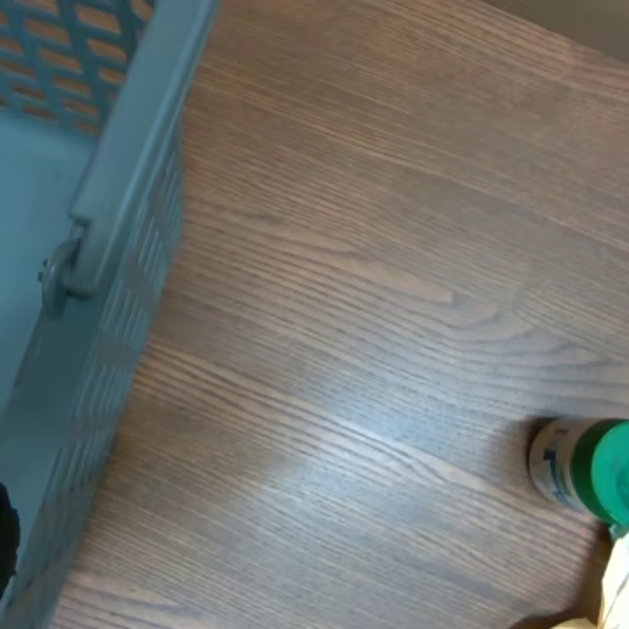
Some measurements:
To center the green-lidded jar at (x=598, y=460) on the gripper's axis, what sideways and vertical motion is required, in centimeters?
Move 18.4 cm right and 15.7 cm down.
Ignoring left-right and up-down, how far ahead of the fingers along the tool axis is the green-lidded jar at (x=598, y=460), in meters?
Roughly 0.199 m ahead of the tips.
